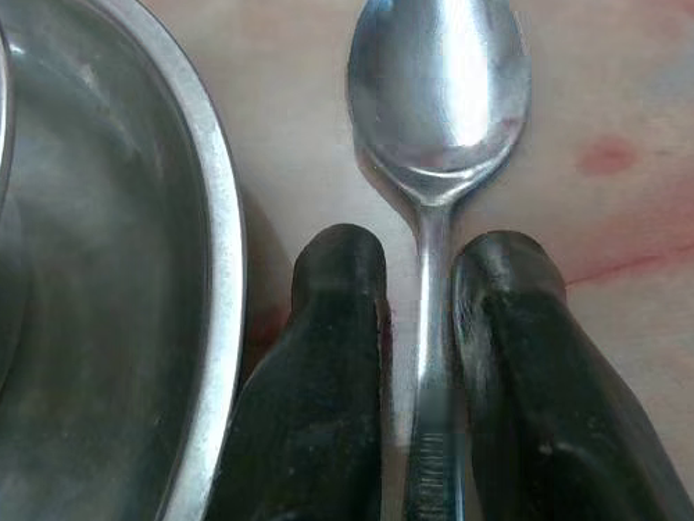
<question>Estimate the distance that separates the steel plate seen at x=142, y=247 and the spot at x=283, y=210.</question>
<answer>about 0.028 metres</answer>
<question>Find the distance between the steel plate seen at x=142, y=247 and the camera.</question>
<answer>about 0.112 metres</answer>
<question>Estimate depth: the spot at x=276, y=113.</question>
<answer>about 0.130 metres</answer>
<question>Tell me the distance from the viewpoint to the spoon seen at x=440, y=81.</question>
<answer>about 0.125 metres</answer>
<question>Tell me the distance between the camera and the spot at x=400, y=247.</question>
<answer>about 0.116 metres</answer>
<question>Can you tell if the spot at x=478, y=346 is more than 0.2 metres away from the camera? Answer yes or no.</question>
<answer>no</answer>
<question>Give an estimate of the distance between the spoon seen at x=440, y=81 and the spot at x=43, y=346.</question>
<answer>about 0.098 metres</answer>
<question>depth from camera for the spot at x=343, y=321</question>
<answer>about 0.071 metres</answer>
